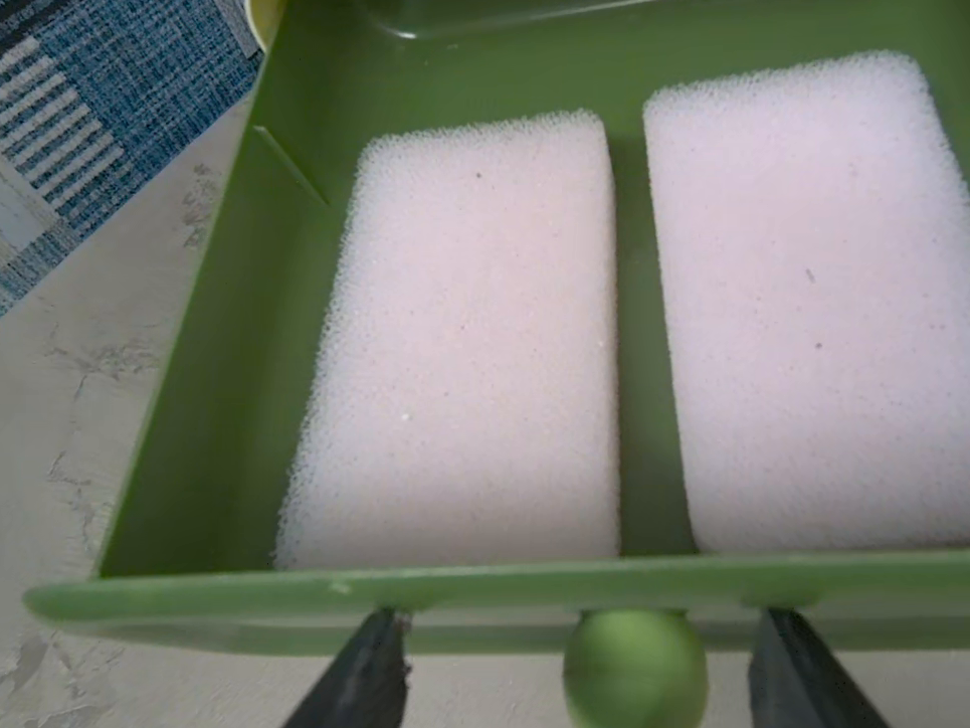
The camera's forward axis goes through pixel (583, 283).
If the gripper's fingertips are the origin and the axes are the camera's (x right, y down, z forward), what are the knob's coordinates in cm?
(0.7, 0.5, 0.4)
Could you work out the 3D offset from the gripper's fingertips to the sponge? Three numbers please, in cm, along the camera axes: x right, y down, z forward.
(-2.9, -3.5, 6.7)
